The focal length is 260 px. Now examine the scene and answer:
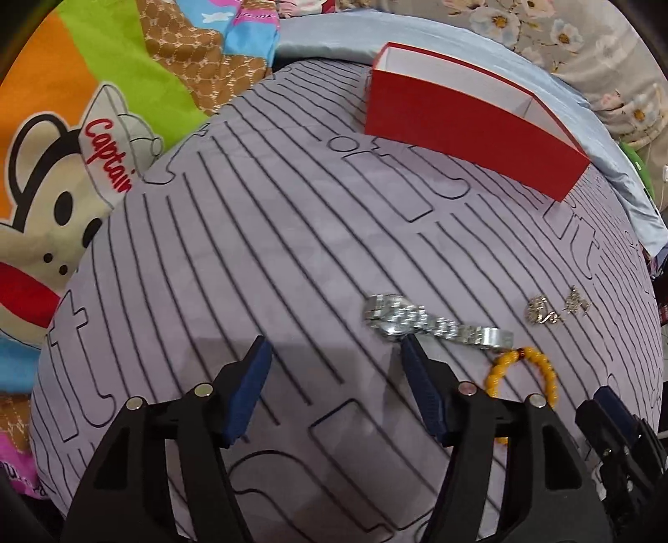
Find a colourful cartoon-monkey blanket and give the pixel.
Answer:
(62, 146)

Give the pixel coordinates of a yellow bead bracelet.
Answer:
(521,376)

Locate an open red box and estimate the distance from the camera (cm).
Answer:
(471, 138), 17.7 cm

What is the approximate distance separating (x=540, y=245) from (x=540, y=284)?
0.126 ft

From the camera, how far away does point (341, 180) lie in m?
0.17

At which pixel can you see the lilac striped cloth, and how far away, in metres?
(250, 250), 0.146 metres

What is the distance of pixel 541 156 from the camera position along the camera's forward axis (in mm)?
159

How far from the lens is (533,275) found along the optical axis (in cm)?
14.7

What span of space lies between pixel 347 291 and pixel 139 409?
0.11 metres

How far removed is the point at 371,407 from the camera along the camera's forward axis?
0.359 ft

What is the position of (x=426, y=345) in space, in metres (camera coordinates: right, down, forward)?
(0.048, 0.039, 0.125)

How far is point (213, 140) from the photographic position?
0.19 m

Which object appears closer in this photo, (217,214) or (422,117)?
(217,214)

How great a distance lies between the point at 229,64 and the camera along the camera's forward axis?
29.4cm

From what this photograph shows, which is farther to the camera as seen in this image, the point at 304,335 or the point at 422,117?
the point at 422,117

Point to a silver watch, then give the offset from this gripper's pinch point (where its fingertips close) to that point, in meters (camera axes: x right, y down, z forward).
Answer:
(422, 321), offset (0.046, -0.008, -0.003)

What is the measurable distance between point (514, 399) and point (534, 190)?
20.2 cm

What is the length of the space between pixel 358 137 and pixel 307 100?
9.2cm

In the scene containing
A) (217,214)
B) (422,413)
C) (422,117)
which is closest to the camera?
(422,413)

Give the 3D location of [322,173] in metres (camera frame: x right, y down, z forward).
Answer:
(-0.009, -0.071, 0.178)

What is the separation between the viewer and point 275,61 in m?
0.33

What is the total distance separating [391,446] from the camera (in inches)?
3.92
